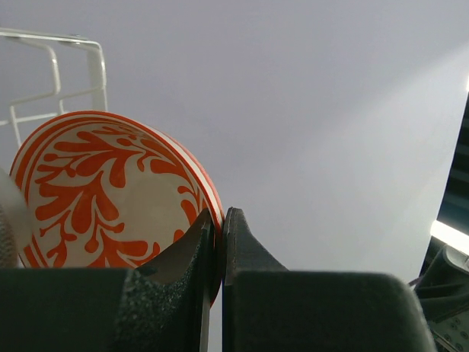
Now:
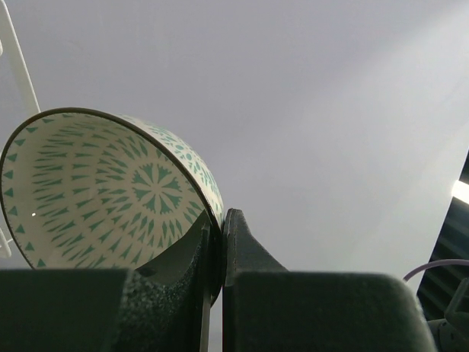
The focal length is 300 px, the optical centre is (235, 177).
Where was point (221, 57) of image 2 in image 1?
[235, 94]
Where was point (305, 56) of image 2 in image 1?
[307, 97]
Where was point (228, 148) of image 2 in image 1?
[236, 175]
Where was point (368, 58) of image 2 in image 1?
[359, 101]
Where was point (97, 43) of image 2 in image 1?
[128, 77]
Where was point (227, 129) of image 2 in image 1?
[236, 157]
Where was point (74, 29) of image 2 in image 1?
[109, 64]
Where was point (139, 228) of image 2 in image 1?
hidden
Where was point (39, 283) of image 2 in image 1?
on the gripper
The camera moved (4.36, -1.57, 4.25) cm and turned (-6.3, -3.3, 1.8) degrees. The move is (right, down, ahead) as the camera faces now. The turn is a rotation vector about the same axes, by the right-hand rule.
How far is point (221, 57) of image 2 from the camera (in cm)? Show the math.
Same point in image 1: (235, 94)
Lens distortion: small
Corrected for the turn = (235, 94) rotated by (6.3, 3.3, -1.8) degrees = (249, 57)
Shift in x = 249 - 221 = 28 px
Pixels from centre = 249 - 235 = 14 px
Depth = (focal length * move right - pixels from centre * move ahead) / shift = (300 * 4.36 - 14 * 4.25) / 28 = (1308 - 59.5) / 28 = 1248.5 / 28 = 44.6 cm
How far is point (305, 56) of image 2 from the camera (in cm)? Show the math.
Same point in image 1: (307, 97)
Lens distortion: small
Corrected for the turn = (307, 97) rotated by (6.3, 3.3, -1.8) degrees = (325, 56)
Shift in x = 325 - 305 = 20 px
Pixels from centre = 325 - 235 = 90 px
Depth = (focal length * move right - pixels from centre * move ahead) / shift = (300 * 4.36 - 90 * 4.25) / 20 = (1308 - 382.5) / 20 = 925.5 / 20 = 46.3 cm
